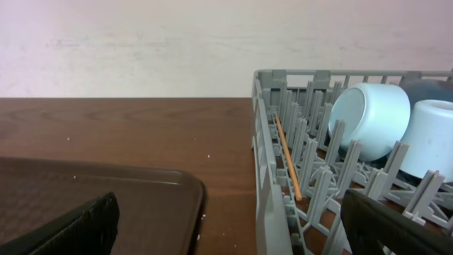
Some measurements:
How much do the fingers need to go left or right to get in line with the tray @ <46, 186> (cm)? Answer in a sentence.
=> Taken left-right from the claw, the tray @ <46, 186> is located 26.5cm left.
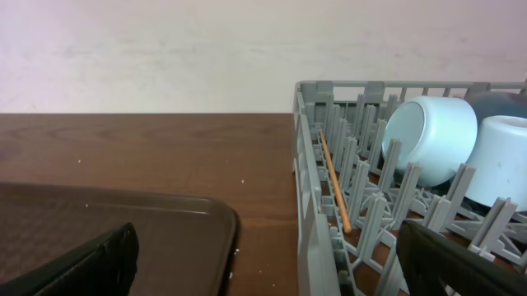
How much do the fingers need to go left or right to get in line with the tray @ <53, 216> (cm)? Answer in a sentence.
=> Taken left-right from the claw, the tray @ <53, 216> is located 26.5cm left.
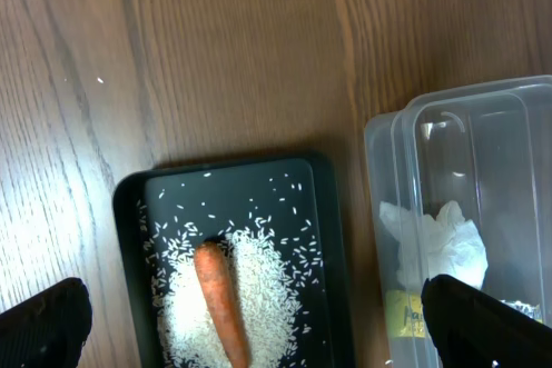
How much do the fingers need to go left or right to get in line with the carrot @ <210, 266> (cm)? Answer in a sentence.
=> Taken left-right from the claw, the carrot @ <210, 266> is located 3.7cm left.
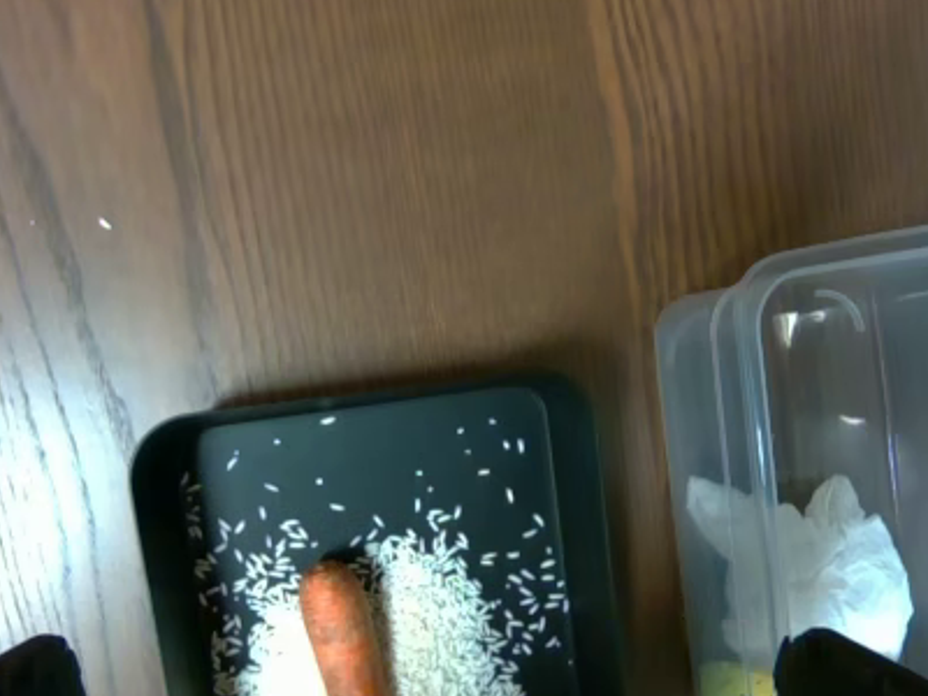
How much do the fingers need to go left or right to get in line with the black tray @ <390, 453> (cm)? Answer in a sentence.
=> Taken left-right from the claw, the black tray @ <390, 453> is located 1.5cm left.
